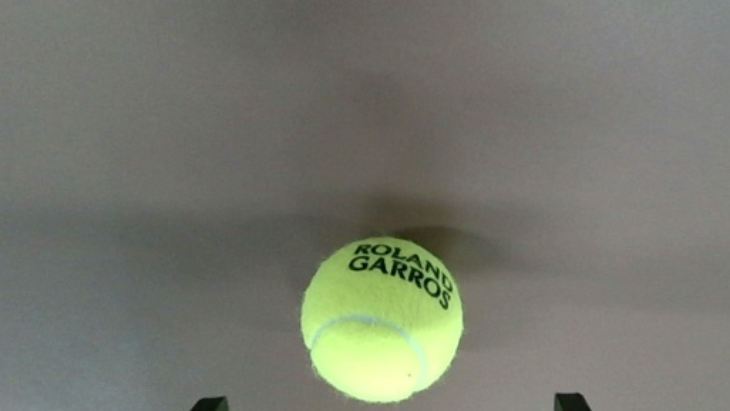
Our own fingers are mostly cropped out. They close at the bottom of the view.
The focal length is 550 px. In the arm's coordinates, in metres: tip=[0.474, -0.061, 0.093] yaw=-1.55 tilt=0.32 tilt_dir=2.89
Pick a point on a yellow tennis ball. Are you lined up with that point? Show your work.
Yellow tennis ball: pixel (383, 309)
Going straight down, the gripper lands at: (408, 318)
Gap right in the image: about -0.010 m
Gap up in the image: about 0.003 m
Image right, in the arm's axes = (cos(yaw), sin(yaw)) = (cos(-1.55), sin(-1.55)) = (0.021, -1.000)
Image up, in the arm's axes = (-sin(yaw), cos(yaw)) = (1.000, 0.021)
Move = gap right * image right + gap up * image up = -0.010 * (0.021, -1.000) + 0.003 * (1.000, 0.021) = (0.003, 0.010) m
Target = tip + move = (0.474, -0.061) + (0.003, 0.010) = (0.477, -0.051) m
Length of the move = sqrt(0.003^2 + 0.010^2) = 0.010 m
Lined up (within 0.02 m)? 0.010 < 0.02, so yes
